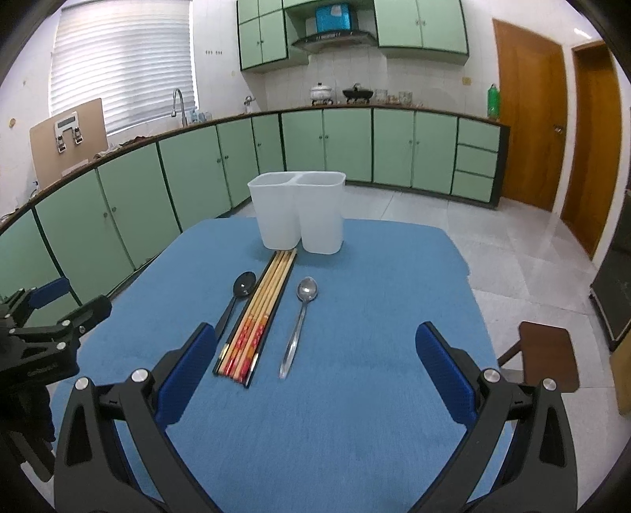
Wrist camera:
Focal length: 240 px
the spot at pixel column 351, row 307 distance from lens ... 292 mm
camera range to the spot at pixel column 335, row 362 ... 231 mm
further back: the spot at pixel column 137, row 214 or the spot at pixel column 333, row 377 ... the spot at pixel column 137, row 214
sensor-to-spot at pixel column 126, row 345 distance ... 243 mm
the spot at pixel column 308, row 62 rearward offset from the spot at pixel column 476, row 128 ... 662 mm
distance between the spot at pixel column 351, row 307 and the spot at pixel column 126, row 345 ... 319 mm
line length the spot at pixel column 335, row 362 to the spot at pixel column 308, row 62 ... 2892 mm
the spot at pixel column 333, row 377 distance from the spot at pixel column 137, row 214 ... 1452 mm
